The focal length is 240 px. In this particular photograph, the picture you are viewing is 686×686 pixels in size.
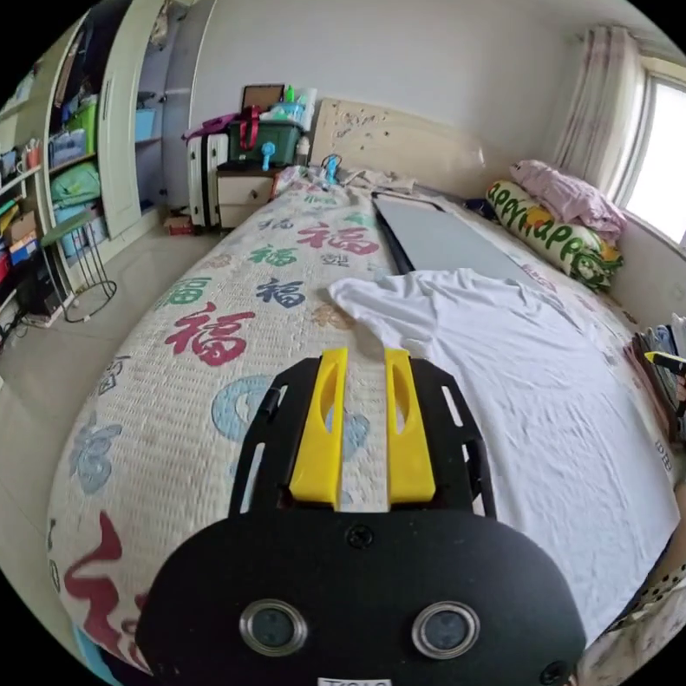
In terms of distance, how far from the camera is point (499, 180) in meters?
1.912

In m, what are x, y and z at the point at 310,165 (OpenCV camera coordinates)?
(-0.388, -1.881, 2.195)

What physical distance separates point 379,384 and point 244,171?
228.9cm

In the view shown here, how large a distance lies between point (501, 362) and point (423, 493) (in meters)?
0.497

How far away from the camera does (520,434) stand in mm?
330

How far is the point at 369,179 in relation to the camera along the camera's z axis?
6.200 feet

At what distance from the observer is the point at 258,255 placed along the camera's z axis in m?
0.686

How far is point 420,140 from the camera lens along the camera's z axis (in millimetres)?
1982

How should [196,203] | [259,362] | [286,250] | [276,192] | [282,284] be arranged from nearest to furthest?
[259,362] < [282,284] < [286,250] < [276,192] < [196,203]

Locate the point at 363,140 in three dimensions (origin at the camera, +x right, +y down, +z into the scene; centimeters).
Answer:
(16.6, -210.6, 201.7)

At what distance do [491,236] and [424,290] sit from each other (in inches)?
50.68

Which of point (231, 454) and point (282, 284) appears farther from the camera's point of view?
point (282, 284)

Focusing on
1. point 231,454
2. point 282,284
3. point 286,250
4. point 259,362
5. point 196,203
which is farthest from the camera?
point 196,203

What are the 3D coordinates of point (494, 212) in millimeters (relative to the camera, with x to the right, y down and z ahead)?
(1534, -1368, 1994)

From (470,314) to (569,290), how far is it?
1.112 metres

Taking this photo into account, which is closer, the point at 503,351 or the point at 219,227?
the point at 503,351

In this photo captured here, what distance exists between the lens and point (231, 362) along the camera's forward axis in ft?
1.271

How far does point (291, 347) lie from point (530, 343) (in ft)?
1.859

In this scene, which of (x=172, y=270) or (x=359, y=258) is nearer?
(x=359, y=258)

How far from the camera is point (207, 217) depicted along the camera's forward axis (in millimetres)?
2141

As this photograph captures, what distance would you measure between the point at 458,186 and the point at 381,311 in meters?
2.740

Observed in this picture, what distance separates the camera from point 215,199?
201.6 centimetres

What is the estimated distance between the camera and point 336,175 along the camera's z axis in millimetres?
1919
